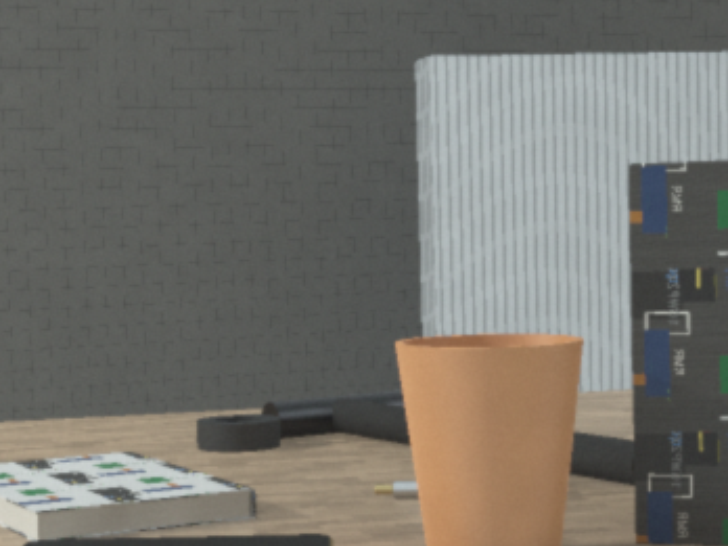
- estimated depth of pixel 329,475: 103 centimeters
- Euclidean distance the book located at 97,496 to pixel 408,452: 30 centimeters
- depth to the book located at 97,496: 87 centimeters
- greater camera distance (pixel 408,452, pixel 3,490): pixel 408,452
- shallower of pixel 408,498 and pixel 538,540: pixel 538,540
- depth to pixel 708,450: 79 centimeters
- pixel 459,415 depth (from camera): 73 centimeters
- 3D dist pixel 408,498 to pixel 459,415: 22 centimeters
